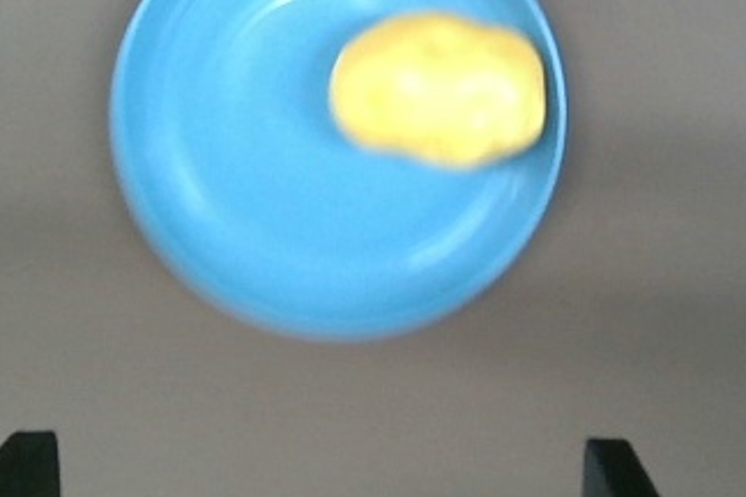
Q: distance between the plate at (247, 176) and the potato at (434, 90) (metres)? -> approximately 0.103 metres
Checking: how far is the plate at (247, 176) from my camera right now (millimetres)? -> approximately 408 millimetres
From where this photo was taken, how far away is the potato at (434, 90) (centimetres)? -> approximately 35.9 centimetres
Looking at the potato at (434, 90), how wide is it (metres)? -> approximately 0.062 metres
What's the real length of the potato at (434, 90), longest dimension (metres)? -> approximately 0.089 metres
